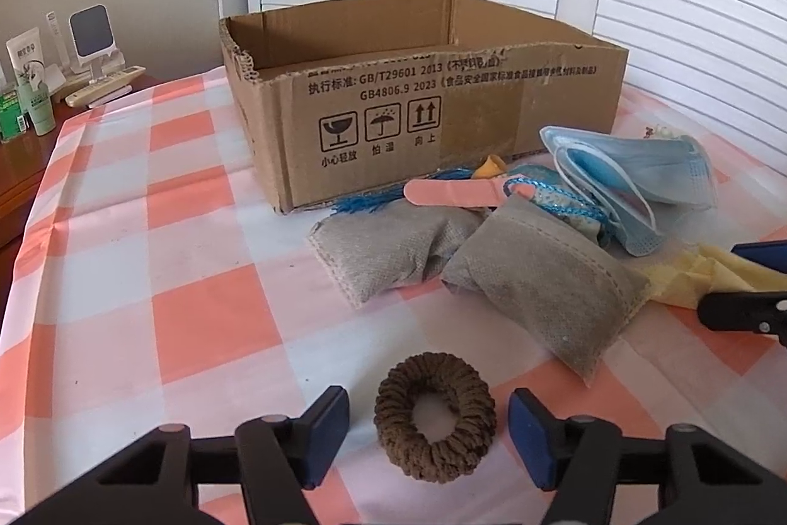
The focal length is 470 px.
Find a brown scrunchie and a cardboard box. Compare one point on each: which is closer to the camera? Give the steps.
Brown scrunchie: at (430, 373), depth ≈ 15.5 cm
Cardboard box: at (367, 91), depth ≈ 21.6 cm
Depths: 15.5 < 21.6
Closer to the camera: brown scrunchie
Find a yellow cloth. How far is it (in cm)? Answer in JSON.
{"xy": [679, 282], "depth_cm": 19.8}
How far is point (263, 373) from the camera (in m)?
0.17
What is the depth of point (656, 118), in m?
0.37
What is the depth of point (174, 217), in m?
0.24
